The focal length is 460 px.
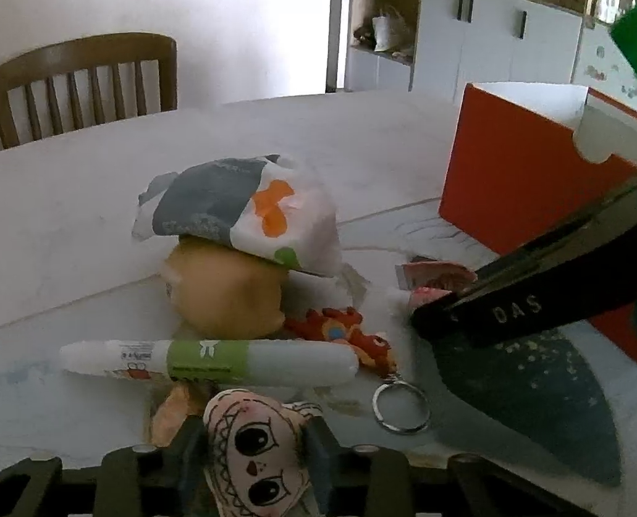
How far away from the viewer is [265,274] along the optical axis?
8.05 inches

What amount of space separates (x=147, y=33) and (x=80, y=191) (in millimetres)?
782

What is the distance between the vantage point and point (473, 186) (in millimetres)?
324

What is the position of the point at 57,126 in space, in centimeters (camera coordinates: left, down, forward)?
(61.3, -34.0, 95.8)

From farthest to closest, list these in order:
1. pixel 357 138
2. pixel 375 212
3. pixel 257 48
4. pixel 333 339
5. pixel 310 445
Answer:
pixel 257 48 > pixel 357 138 > pixel 375 212 > pixel 333 339 > pixel 310 445

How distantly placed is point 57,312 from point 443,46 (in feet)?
8.338

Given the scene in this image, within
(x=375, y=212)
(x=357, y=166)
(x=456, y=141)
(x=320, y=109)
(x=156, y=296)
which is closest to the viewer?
(x=156, y=296)

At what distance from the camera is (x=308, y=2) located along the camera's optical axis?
1.191m

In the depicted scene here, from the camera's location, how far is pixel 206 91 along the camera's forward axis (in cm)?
117.9

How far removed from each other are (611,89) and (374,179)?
1847 mm

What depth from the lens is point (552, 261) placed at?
136 mm

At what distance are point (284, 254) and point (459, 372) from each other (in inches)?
4.34

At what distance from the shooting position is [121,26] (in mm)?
946

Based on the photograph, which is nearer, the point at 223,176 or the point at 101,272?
the point at 223,176

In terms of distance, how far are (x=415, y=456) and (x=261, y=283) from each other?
102mm

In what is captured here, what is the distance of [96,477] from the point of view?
0.083 meters

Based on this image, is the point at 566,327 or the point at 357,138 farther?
the point at 357,138

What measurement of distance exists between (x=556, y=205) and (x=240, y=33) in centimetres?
109.2

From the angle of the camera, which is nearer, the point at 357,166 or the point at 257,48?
the point at 357,166

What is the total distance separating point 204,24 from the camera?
41.94 inches

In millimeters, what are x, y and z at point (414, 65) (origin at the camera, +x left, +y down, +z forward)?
(-582, -1136, 2520)

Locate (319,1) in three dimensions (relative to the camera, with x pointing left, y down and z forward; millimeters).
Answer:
(-24, -754, 1206)

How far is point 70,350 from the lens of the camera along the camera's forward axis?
198 mm
